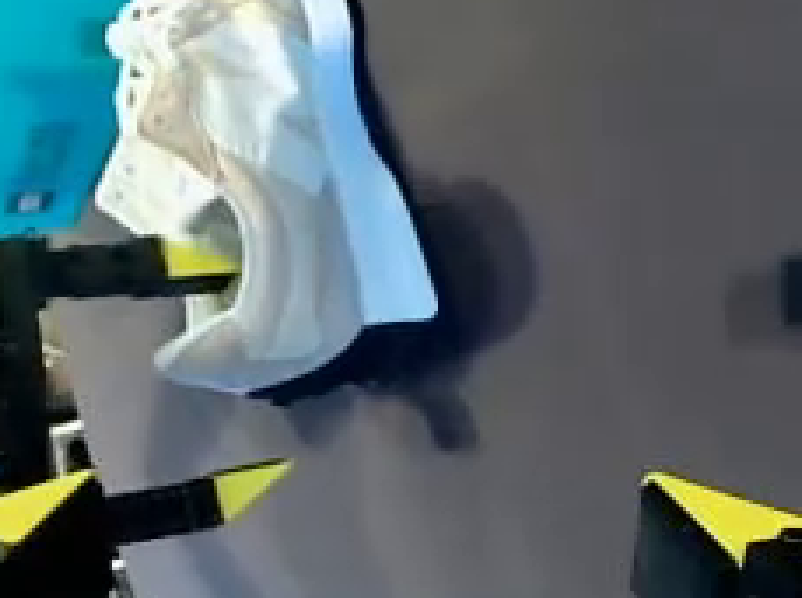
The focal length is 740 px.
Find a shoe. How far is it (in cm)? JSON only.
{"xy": [257, 148], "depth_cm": 31.5}
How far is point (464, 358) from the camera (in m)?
0.332
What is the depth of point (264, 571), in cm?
54.4
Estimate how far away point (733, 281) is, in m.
0.222
